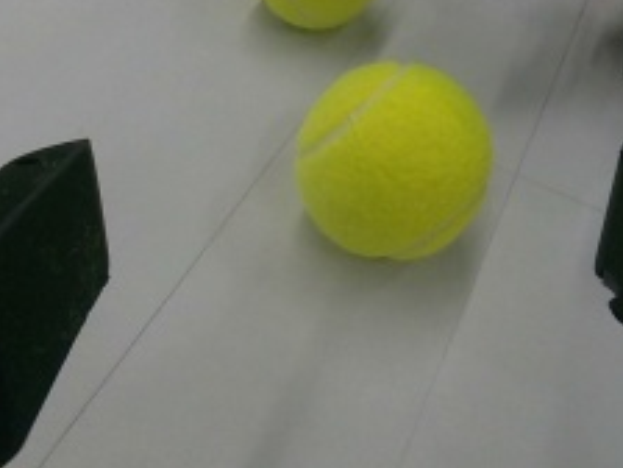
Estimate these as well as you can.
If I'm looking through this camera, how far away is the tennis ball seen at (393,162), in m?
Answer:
Somewhere near 0.178 m.
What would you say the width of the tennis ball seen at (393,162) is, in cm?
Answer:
6.1 cm wide.
